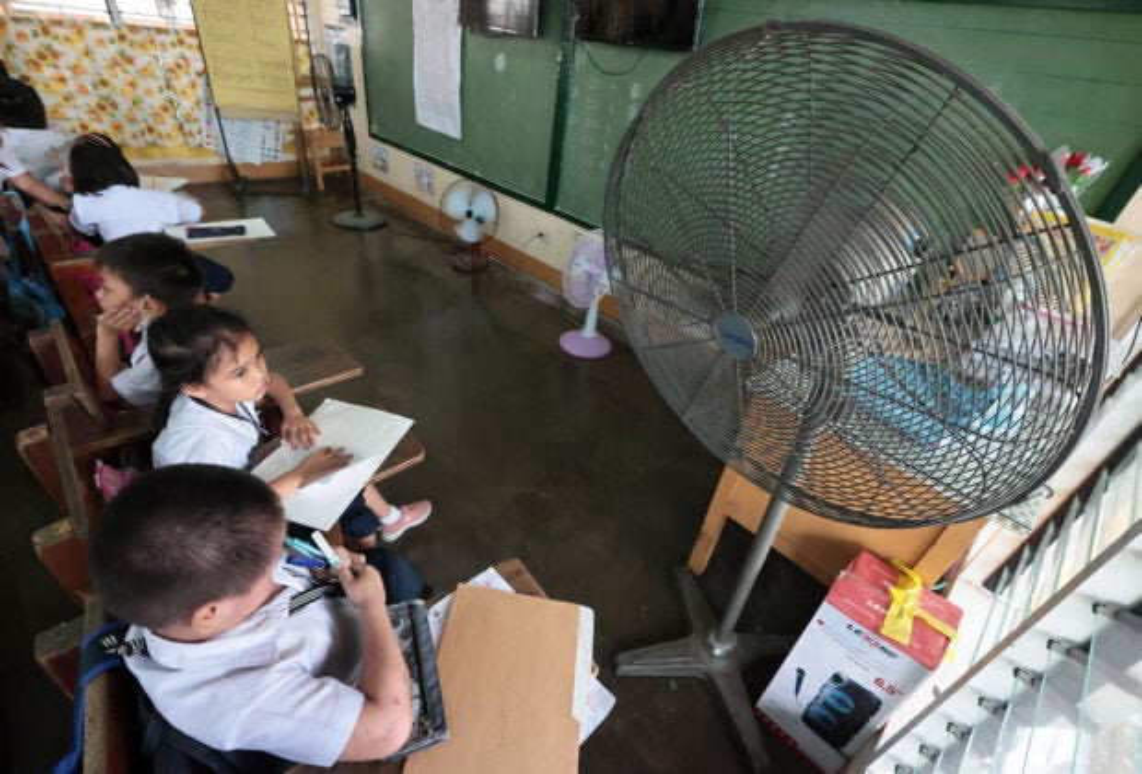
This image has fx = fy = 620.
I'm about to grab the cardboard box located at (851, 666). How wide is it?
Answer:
23 cm
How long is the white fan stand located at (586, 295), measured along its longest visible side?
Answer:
50 cm
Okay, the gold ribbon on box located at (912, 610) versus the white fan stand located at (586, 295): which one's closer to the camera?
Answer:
the gold ribbon on box
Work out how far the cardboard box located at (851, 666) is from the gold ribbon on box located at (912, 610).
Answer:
16 cm
